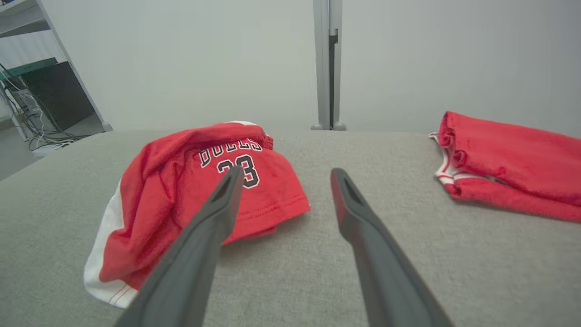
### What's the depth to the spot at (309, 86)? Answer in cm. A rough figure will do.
The estimated depth of the spot at (309, 86) from the camera is 64 centimeters.

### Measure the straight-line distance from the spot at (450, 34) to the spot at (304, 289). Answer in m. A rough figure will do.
Going straight from the spot at (450, 34) to the spot at (304, 289) covers 0.62 meters.

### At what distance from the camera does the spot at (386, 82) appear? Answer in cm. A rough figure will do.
Measured from the camera, the spot at (386, 82) is 59 centimeters away.

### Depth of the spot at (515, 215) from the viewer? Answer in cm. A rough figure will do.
Measured from the camera, the spot at (515, 215) is 20 centimeters away.

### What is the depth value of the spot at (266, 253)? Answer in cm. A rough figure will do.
The depth of the spot at (266, 253) is 20 centimeters.

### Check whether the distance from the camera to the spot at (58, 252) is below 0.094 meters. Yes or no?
no

